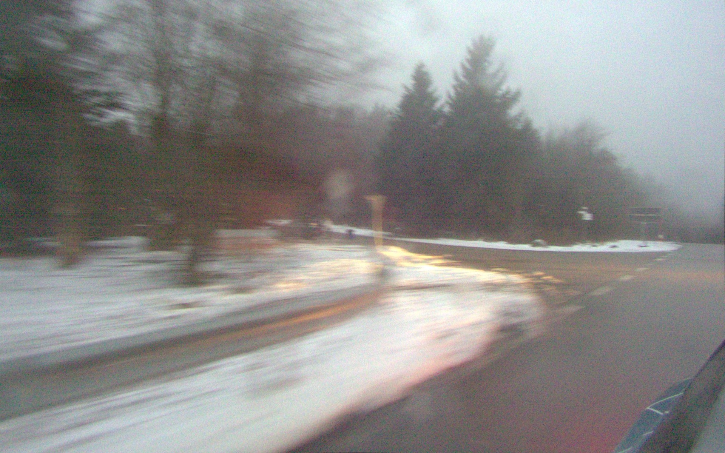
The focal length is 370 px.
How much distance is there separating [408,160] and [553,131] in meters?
16.6

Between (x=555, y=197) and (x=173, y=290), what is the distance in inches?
1860

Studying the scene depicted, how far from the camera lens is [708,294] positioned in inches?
309

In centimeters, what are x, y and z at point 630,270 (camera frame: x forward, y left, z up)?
(1172, -851, -145)

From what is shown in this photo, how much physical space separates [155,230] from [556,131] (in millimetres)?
44242

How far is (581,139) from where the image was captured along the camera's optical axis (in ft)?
127

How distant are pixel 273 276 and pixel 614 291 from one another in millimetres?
7604

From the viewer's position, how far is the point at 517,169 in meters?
37.9

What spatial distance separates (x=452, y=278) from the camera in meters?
9.72

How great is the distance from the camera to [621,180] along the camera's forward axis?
132 feet

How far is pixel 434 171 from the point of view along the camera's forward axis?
1476 inches

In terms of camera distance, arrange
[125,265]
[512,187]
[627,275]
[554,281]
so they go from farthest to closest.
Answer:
[512,187] → [627,275] → [554,281] → [125,265]

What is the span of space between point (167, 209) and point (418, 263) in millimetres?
7527

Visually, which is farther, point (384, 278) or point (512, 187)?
point (512, 187)

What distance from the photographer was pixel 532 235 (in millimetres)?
29028

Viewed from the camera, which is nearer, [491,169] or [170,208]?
[170,208]

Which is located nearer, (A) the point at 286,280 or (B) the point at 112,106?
(B) the point at 112,106

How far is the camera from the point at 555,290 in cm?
811

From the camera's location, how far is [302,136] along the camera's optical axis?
779 cm

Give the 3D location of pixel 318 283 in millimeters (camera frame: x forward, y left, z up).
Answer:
(8650, 897, -1361)

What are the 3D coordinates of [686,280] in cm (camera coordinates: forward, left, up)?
(978, -858, -147)

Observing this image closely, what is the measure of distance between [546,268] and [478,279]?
4.11m

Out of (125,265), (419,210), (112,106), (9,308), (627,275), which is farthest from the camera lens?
(419,210)
